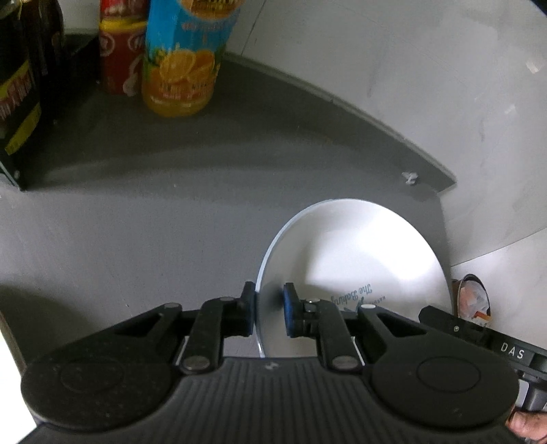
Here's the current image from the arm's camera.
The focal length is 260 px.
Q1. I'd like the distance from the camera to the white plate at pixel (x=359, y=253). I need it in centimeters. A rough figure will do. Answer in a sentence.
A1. Along the camera's viewing axis, the white plate at pixel (x=359, y=253) is 19 cm out.

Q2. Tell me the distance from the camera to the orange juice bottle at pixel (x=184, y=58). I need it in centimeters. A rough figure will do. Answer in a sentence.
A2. The camera depth at the orange juice bottle at pixel (x=184, y=58) is 17 cm.

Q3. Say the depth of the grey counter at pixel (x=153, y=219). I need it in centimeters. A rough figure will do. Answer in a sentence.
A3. The grey counter at pixel (x=153, y=219) lies at roughly 20 cm from the camera.

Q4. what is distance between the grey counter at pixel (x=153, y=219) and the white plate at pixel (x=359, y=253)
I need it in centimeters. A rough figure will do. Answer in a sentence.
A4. Going straight from the grey counter at pixel (x=153, y=219) to the white plate at pixel (x=359, y=253) covers 17 cm.

